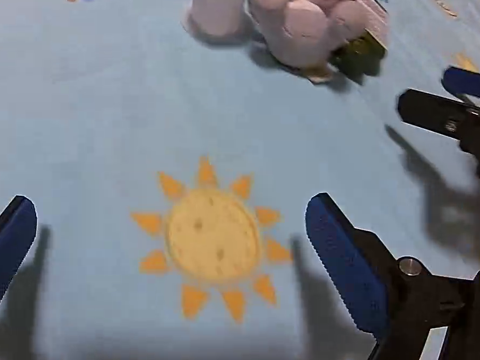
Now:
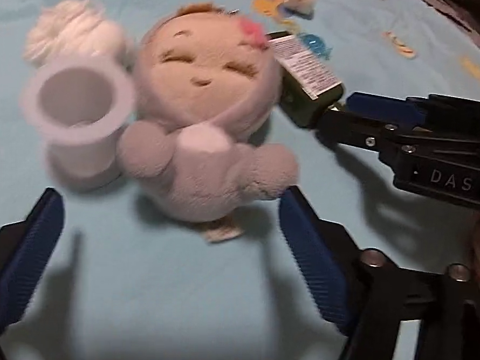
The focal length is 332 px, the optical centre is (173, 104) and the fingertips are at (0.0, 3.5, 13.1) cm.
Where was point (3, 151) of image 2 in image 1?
[151, 14]
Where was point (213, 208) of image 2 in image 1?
[314, 45]
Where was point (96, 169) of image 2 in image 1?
[226, 30]
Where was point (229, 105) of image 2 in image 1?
out of view
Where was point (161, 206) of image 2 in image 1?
[273, 50]
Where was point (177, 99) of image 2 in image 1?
out of view
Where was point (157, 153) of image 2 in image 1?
out of view
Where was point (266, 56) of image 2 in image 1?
out of view
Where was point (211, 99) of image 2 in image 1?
out of view
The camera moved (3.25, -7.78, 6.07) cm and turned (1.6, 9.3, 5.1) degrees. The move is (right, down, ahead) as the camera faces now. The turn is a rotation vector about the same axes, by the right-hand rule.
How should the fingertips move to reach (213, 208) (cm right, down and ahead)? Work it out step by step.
Match in image 1: (314, 45)
Lens distortion: significant, but it mostly cancels in the depth
Corrected for the turn = (314, 45) rotated by (-1.6, -9.3, -5.1) degrees = (249, 48)
Shift in y = 48 - 208 = -160 px
Pixels from centre = 48 - 104 = -56 px
Depth = (focal length * move down - pixels from centre * move ahead) / shift = (332 * (-7.78) - (-56) * 6.07) / (-160) = (-2582.96 - (-339.92)) / (-160) = -2243.04 / (-160) = 14.0 cm
Right of the camera ~ 1.8 cm
Down from the camera ~ 4.5 cm
Offset = (right, down, depth) - fingertips = (1.8, 4.5, 14.0) - (0.0, 3.5, 13.1) = (1.8, 1.0, 0.9) cm
Between the fingers? maybe
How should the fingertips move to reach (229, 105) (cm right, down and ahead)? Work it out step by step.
Match in image 1: out of view, so can't triangulate
Depth ~ 14.8 cm
Right of the camera = (x - centre x) * depth / focal length = (229 - 173) * 14.8 / 332 = 2.5 cm
Down from the camera = (y - centre y) * depth / focal length = (105 - 104) * 14.8 / 332 = 0.0 cm
Offset = (right, down, depth) - fingertips = (2.5, 0.0, 14.8) - (0.0, 3.5, 13.1) = (2.5, -3.5, 1.7) cm
Between the fingers? no
